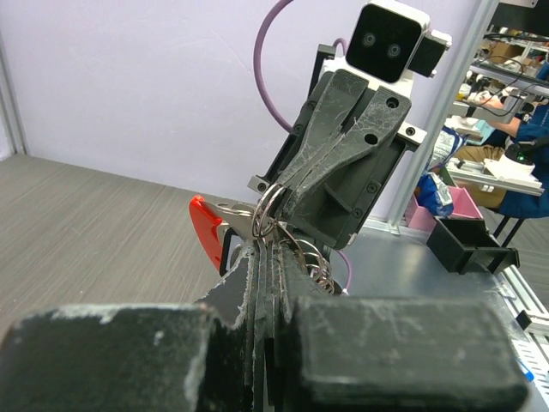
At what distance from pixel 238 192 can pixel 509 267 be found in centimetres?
68.8

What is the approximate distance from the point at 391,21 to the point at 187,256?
0.555 metres

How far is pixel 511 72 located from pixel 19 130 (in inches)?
48.23

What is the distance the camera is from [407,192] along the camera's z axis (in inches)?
32.63

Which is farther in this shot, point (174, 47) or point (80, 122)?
point (80, 122)

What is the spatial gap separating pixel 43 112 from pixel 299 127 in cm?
87.5

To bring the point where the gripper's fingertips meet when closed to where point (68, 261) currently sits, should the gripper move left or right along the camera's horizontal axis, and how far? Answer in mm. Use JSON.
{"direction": "left", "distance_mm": 366}

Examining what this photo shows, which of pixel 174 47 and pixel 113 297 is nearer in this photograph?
pixel 113 297

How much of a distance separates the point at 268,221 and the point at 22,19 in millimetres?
897

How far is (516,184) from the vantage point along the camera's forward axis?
118.8 cm

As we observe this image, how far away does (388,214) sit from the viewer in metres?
0.880

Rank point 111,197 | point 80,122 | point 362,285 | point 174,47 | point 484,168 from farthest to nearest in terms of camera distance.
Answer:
point 484,168
point 80,122
point 111,197
point 174,47
point 362,285

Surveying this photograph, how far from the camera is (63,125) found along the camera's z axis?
84.5 centimetres

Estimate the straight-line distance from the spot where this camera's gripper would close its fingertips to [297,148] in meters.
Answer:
0.086

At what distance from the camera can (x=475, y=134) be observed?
155.1 cm

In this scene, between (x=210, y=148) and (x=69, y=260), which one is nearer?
(x=69, y=260)

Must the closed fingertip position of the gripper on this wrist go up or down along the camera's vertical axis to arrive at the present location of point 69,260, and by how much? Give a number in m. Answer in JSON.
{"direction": "down", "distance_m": 0.076}

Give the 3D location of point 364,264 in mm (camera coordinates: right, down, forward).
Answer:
(191, 123, 725)

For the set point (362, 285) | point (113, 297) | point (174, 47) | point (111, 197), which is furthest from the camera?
point (111, 197)

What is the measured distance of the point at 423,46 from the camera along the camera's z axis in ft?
0.700

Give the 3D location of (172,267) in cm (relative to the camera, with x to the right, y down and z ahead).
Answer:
(-19.1, 11.1, 62.8)

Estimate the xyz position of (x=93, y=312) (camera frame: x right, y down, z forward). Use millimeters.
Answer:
(-18, 11, 34)

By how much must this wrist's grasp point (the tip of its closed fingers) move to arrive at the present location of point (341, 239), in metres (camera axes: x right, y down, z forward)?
(0.044, 0.001, 0.055)

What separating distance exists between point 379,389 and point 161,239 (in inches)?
27.54

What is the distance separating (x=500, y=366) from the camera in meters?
0.031

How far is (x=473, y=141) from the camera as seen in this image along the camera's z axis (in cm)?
154.8

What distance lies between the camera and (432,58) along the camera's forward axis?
217 mm
